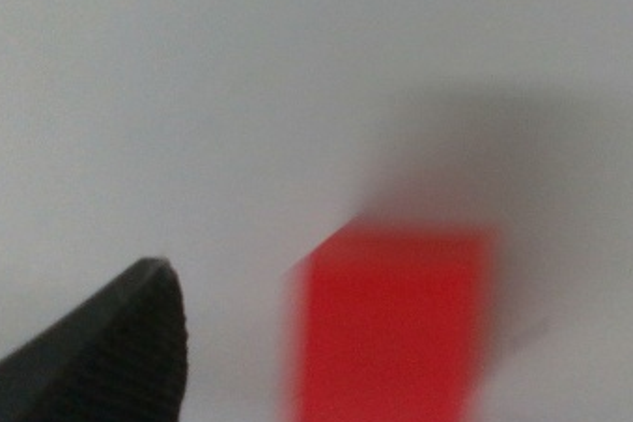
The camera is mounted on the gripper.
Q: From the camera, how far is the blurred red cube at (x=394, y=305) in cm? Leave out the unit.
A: 24
